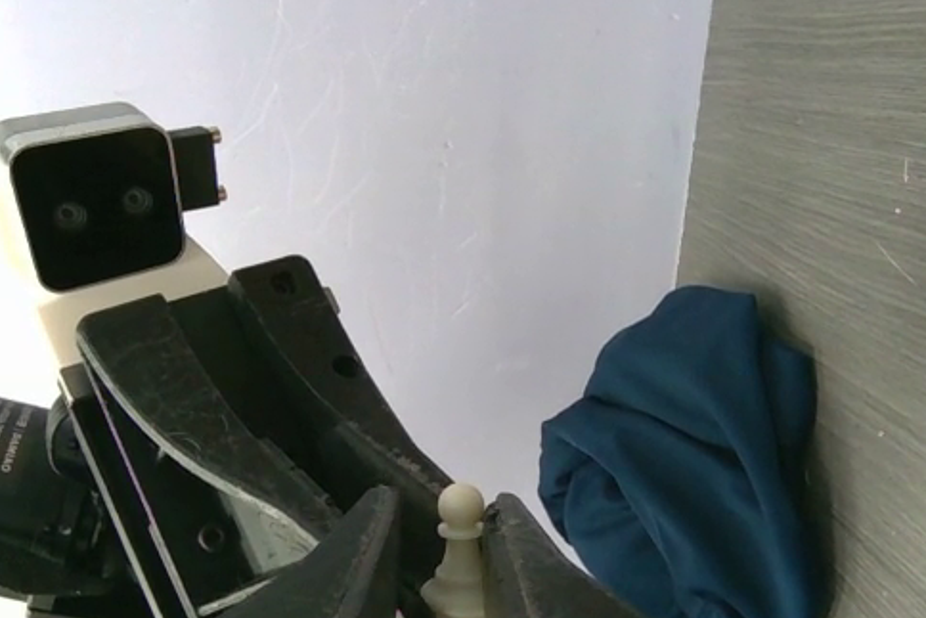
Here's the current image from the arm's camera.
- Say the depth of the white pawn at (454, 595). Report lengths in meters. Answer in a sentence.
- The range from the camera to the white pawn at (454, 595) is 0.143 metres.
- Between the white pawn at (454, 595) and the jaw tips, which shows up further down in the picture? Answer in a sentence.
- The white pawn at (454, 595) is further down in the picture.
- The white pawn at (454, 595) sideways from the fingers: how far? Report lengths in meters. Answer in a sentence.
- In the left-right direction, the white pawn at (454, 595) is displaced from the claw by 0.003 metres to the right.
